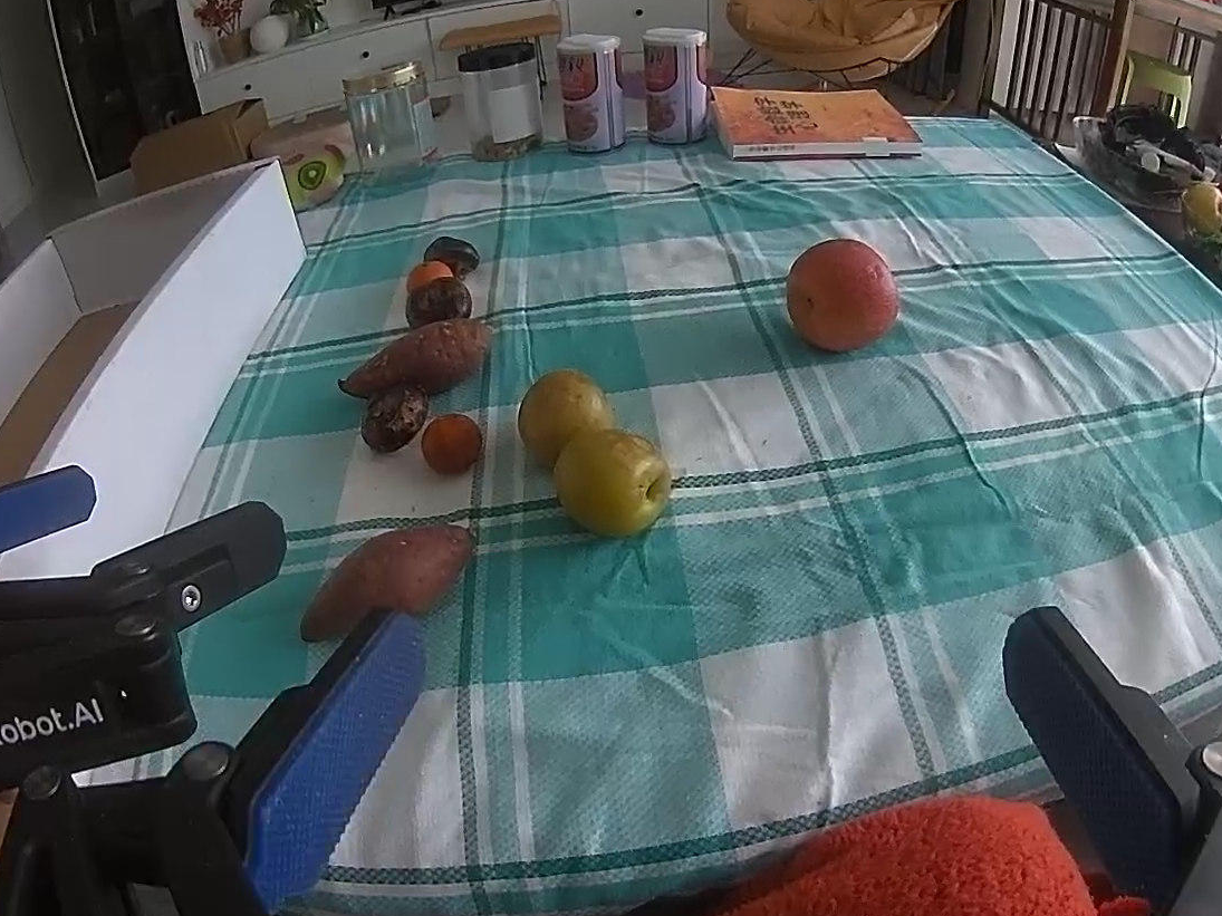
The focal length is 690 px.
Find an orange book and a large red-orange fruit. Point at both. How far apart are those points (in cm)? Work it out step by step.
Orange book: pixel (758, 122), depth: about 67.5 cm
Large red-orange fruit: pixel (839, 288), depth: about 39.0 cm
Difference in the image plane: about 23.4 cm
Depth difference = 67.5 - 39.0 = 28.5 cm
Total distance = sqrt(difference in the image plane^2 + depth difference^2) = sqrt(23.4^2 + 28.5^2) = 36.9 cm
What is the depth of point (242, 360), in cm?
42.1
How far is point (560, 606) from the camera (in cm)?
28.8
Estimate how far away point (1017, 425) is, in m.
0.374
